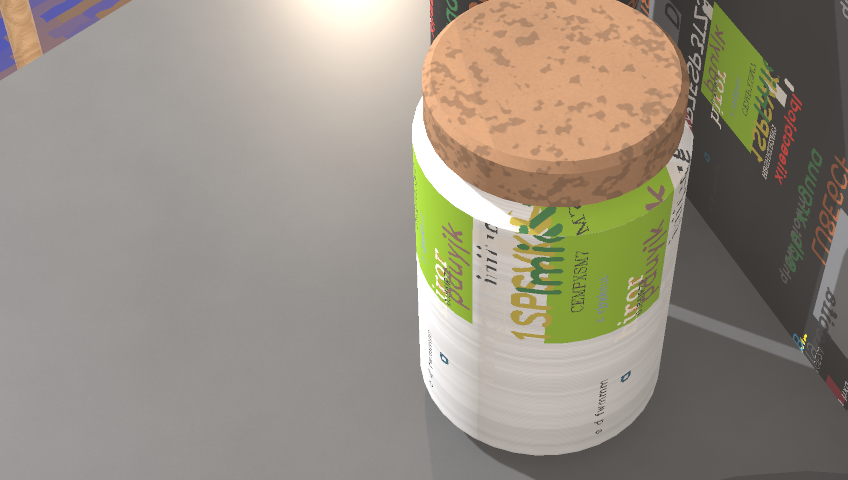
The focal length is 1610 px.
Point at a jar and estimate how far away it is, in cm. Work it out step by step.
Position in the image: (548, 218)
Endpoints: (416, 227), (680, 227)
Size in the image = 680 − 416 = 264 px
Physical size ≈ 6.5 cm
Distance = focal length × physical size / size in the image = 1610 × 6.5 / 264 = 39.6 cm
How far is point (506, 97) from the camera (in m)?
0.372
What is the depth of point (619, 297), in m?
0.394
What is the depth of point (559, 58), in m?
0.381
